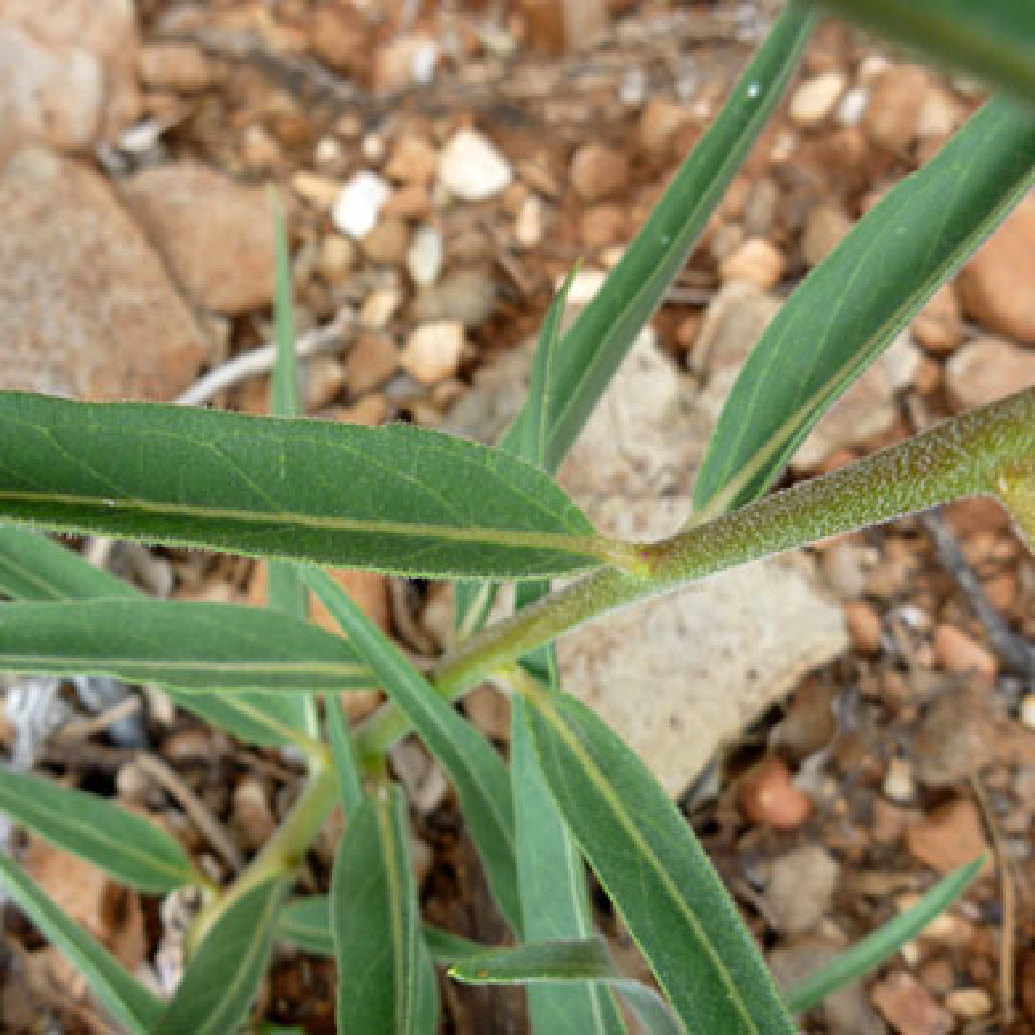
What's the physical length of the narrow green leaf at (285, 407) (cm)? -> 9.0 cm
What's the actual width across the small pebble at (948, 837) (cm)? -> 1.1 cm
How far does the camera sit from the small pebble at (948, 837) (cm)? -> 31.7 cm
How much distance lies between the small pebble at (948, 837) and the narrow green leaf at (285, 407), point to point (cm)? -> 14.5 cm
